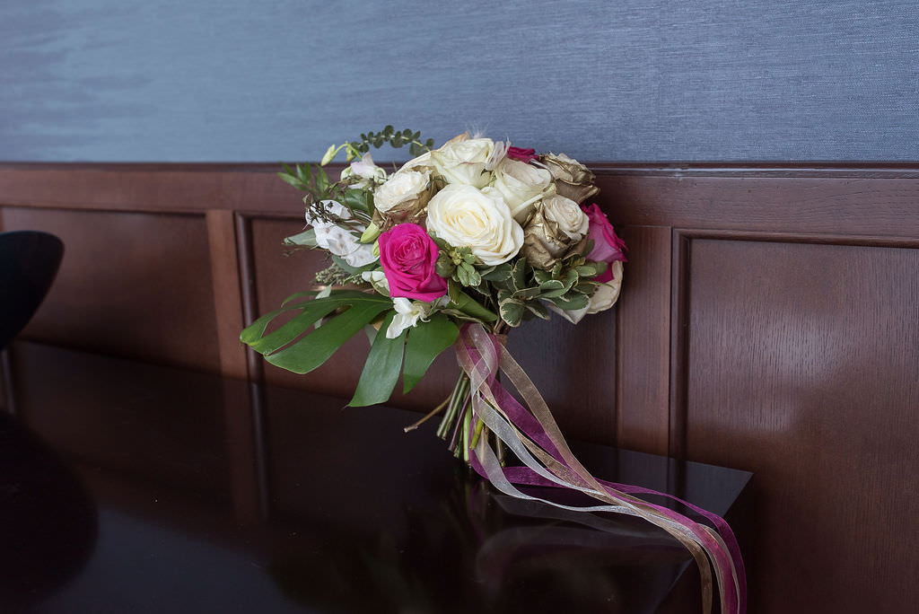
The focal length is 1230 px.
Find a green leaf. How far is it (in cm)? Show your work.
Position in the image: (328, 337)
Endpoints: (280, 367), (388, 299)
Apparent span = √((388 − 280)² + (367 − 299)²) = 128 px
True span ≈ 10.5 cm
Distance from the camera = focal length × true span / apparent span = 1230 × 10.5 / 128 = 100.9 cm
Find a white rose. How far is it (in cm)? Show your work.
Position in the image: (475, 223)
Endpoints: (432, 197), (520, 247)
Apparent span = √((520 − 432)² + (247 − 197)²) = 101 px
True span ≈ 7.8 cm
Distance from the camera = focal length × true span / apparent span = 1230 × 7.8 / 101 = 95.0 cm
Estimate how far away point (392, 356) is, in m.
1.012
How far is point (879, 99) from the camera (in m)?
1.027
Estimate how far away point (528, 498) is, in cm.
105.5
